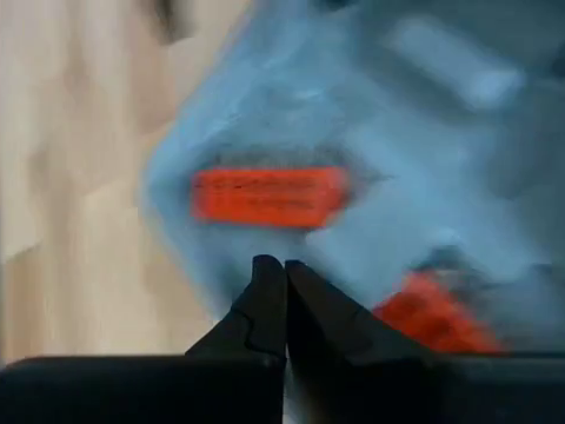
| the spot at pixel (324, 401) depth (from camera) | 0.068 m |
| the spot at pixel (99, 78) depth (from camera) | 0.192 m |
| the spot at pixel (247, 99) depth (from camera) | 0.127 m |
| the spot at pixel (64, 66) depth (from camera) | 0.209 m |
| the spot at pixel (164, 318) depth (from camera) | 0.156 m |
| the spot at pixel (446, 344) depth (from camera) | 0.091 m |
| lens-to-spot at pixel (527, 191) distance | 0.089 m |
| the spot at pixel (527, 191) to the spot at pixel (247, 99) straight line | 0.083 m |
